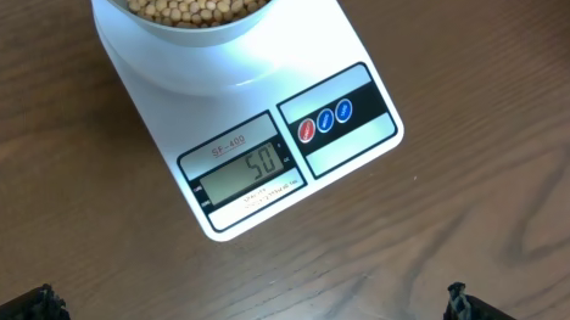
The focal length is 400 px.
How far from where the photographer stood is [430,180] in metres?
0.290

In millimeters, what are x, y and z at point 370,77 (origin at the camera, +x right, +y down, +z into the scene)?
(57, -55, 273)

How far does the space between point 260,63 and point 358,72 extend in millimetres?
70

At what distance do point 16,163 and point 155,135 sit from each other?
0.098 meters

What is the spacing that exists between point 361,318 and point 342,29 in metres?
0.196

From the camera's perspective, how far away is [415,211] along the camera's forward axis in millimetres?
285

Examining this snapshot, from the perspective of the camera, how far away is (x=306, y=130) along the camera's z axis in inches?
10.33

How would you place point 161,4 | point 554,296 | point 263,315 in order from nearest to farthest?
point 161,4 < point 263,315 < point 554,296

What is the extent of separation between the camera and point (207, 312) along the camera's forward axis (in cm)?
25.3

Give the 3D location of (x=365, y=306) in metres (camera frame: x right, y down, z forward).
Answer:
(0.055, 0.100, 0.269)

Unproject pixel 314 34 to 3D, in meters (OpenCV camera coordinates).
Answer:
(0.019, -0.083, 0.269)

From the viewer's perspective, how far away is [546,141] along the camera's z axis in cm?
30.8

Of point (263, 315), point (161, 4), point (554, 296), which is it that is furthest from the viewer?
point (554, 296)

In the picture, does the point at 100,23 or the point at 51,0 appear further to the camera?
the point at 51,0

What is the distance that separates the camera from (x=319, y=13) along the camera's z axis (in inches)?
10.71

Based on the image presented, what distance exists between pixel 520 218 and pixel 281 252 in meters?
0.176

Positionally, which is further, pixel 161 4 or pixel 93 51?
pixel 93 51

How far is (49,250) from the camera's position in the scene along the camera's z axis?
0.244m

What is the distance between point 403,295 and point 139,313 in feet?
0.585

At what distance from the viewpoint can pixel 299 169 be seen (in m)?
0.260

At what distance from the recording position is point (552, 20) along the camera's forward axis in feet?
1.065

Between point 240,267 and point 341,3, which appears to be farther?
point 341,3

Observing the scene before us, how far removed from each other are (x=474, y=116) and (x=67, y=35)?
0.975ft
